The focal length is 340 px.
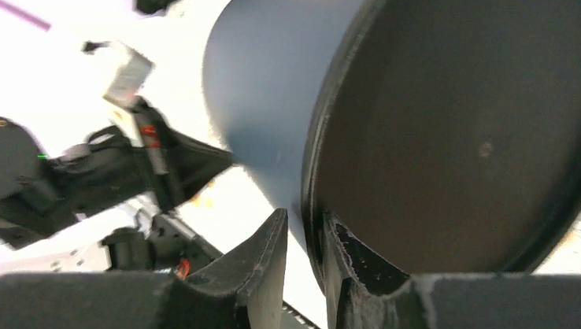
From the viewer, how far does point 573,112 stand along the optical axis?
0.677ft

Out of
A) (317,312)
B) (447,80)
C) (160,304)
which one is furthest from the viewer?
(317,312)

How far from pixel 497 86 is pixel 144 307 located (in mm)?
201

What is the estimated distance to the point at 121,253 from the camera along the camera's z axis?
543 millimetres

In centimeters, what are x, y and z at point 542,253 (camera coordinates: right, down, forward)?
(17.4, 6.1, 22.4)

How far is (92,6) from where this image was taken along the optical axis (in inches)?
27.35

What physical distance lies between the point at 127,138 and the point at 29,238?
0.333 feet

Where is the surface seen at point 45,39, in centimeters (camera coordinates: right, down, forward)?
(-45.8, -23.3, 65.8)

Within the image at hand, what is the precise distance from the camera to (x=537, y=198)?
0.219 meters

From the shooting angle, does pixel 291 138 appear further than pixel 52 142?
No

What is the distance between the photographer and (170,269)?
24.92 inches

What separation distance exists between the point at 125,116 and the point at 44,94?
0.553 meters

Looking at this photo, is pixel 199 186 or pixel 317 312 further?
pixel 317 312

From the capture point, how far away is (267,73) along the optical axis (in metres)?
0.146

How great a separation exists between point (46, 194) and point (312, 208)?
0.662ft

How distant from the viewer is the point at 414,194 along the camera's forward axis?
6.90 inches

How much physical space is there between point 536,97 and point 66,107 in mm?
808

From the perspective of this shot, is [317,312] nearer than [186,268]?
Yes

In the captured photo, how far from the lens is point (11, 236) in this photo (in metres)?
0.252

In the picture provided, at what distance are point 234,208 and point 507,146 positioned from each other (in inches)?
17.88

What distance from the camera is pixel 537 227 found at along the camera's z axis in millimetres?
226

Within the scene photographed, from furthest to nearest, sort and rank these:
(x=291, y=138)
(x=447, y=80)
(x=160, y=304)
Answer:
(x=447, y=80) > (x=291, y=138) > (x=160, y=304)

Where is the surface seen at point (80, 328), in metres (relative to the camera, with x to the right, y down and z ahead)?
(-0.019, 0.015, 0.031)
